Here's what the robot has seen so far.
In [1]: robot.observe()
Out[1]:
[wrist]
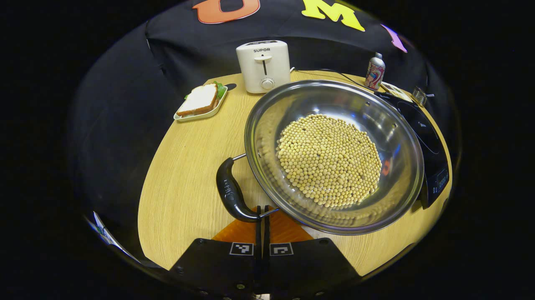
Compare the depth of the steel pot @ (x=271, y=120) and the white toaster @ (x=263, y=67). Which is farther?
That would be the white toaster.
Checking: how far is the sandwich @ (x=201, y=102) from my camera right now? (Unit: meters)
0.261 m from the camera.
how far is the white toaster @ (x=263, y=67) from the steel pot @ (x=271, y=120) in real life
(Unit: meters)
I'd say 0.157 m.
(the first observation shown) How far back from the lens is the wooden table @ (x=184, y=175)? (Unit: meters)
Its depth is about 0.195 m.
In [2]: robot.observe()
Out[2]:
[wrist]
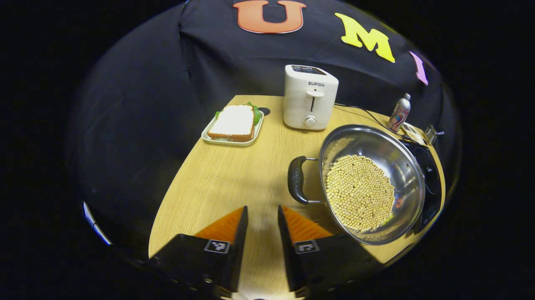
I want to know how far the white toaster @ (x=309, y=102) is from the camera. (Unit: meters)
Close to 0.246 m.
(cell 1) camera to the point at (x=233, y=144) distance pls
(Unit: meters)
0.224 m from the camera.
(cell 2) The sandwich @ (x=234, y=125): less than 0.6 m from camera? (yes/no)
yes
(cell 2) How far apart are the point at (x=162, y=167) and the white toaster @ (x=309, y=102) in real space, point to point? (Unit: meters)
It comes to 0.602 m.
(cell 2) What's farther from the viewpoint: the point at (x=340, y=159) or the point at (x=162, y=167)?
Farther: the point at (x=162, y=167)
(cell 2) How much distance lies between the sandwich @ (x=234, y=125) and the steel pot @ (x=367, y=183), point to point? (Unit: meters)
The distance is about 0.304 m.
